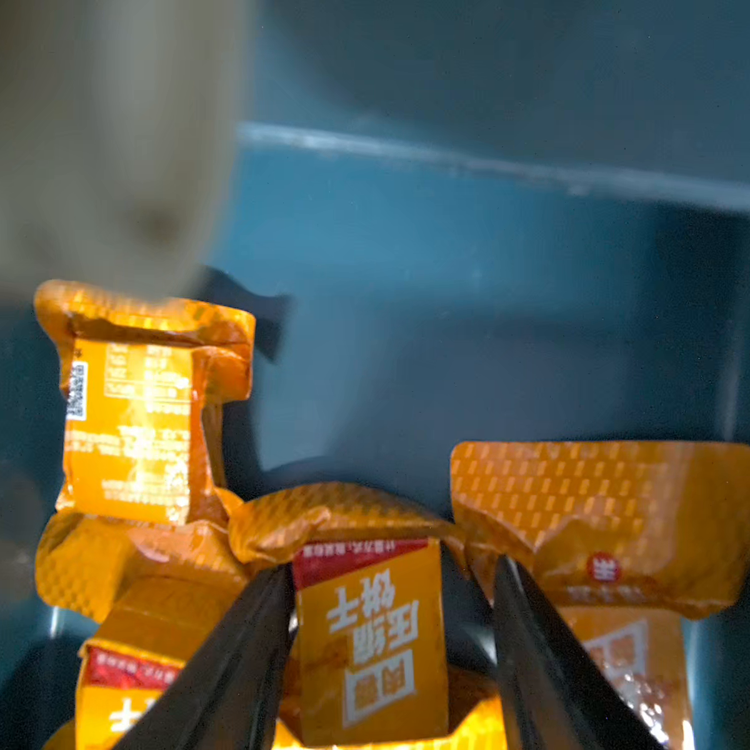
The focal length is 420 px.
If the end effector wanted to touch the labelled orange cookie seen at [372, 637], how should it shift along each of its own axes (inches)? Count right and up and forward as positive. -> [-0.1, -0.1, -0.2]
